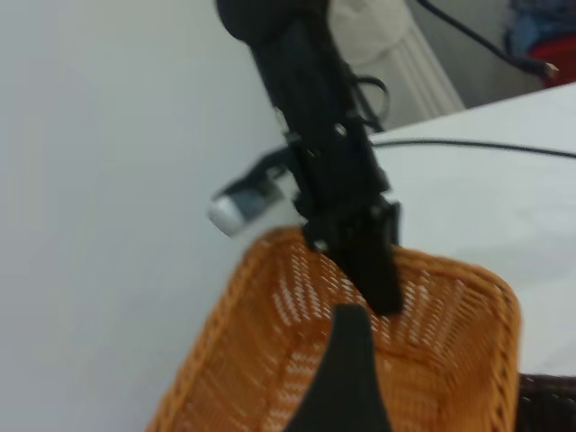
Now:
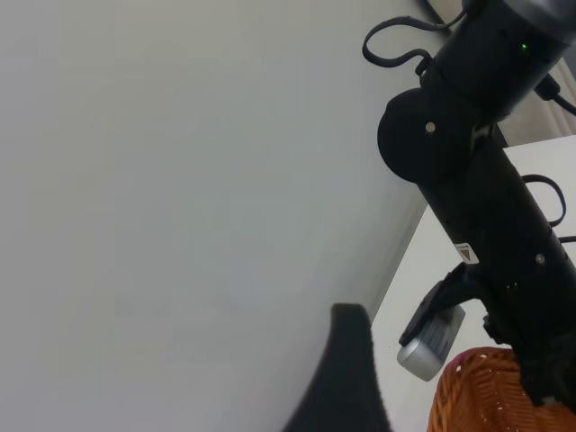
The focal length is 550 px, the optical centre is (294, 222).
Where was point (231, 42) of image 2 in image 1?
[83, 34]
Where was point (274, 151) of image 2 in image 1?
[141, 149]
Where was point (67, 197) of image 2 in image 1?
out of view
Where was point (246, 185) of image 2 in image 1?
[112, 187]
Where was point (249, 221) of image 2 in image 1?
[119, 225]
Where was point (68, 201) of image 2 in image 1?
out of view
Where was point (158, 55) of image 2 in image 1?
out of view
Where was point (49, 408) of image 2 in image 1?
out of view
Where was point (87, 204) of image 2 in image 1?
out of view
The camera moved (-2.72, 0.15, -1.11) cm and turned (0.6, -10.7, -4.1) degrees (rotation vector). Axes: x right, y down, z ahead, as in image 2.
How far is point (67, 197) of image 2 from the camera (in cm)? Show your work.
Same point in image 1: out of view, so can't triangulate
Depth ~ 58.5 cm
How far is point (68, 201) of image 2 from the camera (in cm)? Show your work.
Same point in image 1: out of view, so can't triangulate
Depth ~ 58.7 cm
